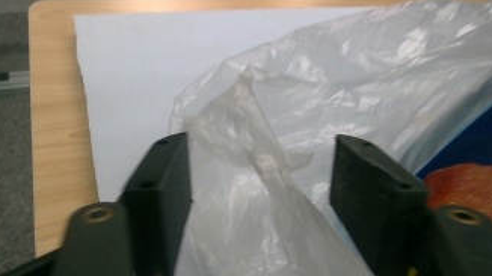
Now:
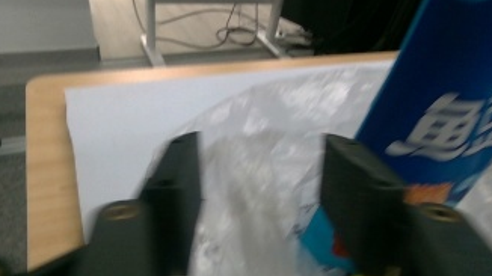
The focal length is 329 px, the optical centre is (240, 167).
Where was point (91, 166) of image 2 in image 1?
[105, 111]
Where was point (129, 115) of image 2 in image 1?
[148, 52]
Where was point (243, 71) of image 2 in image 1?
[281, 7]
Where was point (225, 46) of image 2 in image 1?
out of view
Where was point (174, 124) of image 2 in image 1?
[201, 66]
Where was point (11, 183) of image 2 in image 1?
[20, 119]
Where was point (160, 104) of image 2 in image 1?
[185, 41]
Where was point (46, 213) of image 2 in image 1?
[54, 163]
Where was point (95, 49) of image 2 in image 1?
out of view
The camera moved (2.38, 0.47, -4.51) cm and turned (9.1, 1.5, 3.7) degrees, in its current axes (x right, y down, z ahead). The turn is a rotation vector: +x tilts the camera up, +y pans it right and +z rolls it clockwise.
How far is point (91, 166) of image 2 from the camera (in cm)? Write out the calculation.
Same point in image 1: (105, 111)
Lens distortion: small
With the camera's turn undone = (105, 111) rotated by (-9.1, -1.5, -3.7) degrees = (95, 172)
Disparity in y = 172 - 166 = 6 px, too small to triangulate
Estimated depth ≈ 30.3 cm
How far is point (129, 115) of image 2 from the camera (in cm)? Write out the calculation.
Same point in image 1: (148, 52)
Lens distortion: small
With the camera's turn undone = (148, 52) rotated by (-9.1, -1.5, -3.7) degrees = (137, 113)
Disparity in x = 137 - 129 = 8 px, too small to triangulate
Estimated depth ≈ 36.2 cm
